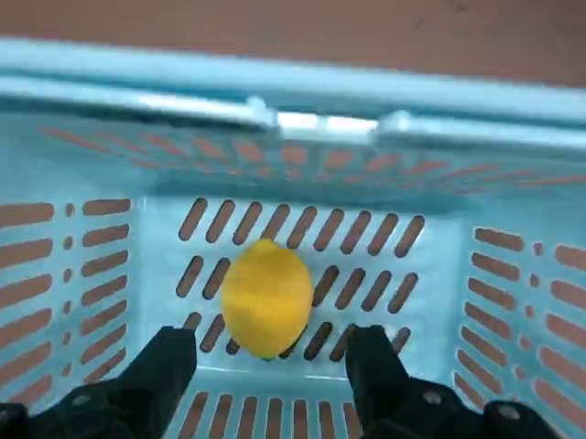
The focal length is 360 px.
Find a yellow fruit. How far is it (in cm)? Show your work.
Pixel: (265, 297)
Edge pixels: (241, 348), (291, 249)
Apparent span = sqrt((291 - 241)^2 + (348 - 249)^2) = 111 px
Real span: about 7.8 cm
Distance from the camera = focal length * real span / apparent span = 360 * 7.8 / 111 = 25.3 cm
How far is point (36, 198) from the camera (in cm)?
17.2
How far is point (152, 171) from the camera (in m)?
0.266
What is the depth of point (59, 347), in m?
0.202
